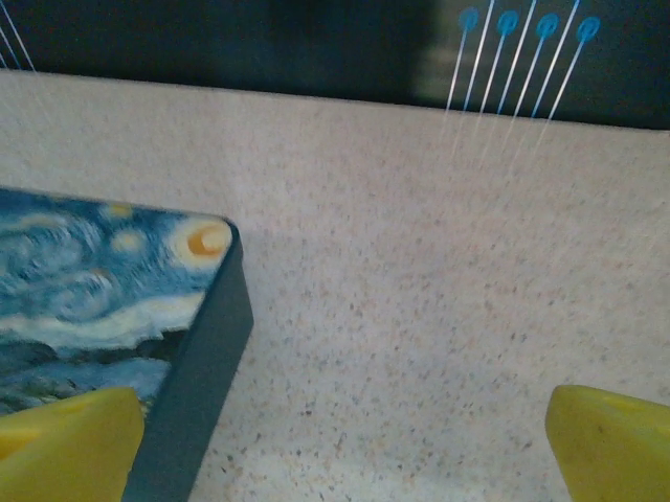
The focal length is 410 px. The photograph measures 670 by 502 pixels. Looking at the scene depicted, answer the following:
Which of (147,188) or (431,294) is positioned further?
(147,188)

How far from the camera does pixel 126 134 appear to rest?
0.395m

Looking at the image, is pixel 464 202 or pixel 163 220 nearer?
pixel 163 220

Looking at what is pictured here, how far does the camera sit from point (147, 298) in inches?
6.68

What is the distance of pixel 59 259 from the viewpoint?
182 millimetres

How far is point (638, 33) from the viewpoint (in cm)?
37.8

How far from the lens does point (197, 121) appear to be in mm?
414

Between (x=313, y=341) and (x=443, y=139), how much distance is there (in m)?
0.258

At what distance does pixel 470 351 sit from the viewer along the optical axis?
9.52 inches

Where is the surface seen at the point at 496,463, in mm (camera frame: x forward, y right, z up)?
(199, 79, -102)

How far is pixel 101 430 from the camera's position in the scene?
0.263ft

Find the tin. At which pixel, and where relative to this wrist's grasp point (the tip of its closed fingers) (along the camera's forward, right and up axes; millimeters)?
[105,294], offset (77, -98, 18)

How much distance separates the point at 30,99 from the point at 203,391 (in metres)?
0.437

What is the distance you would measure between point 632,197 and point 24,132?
56.3cm

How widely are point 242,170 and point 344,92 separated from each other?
0.574 feet

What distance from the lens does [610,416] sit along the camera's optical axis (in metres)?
0.073

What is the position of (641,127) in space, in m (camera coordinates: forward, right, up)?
(0.436, 0.328, 0.138)

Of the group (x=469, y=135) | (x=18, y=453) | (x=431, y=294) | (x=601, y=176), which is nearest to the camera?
(x=18, y=453)
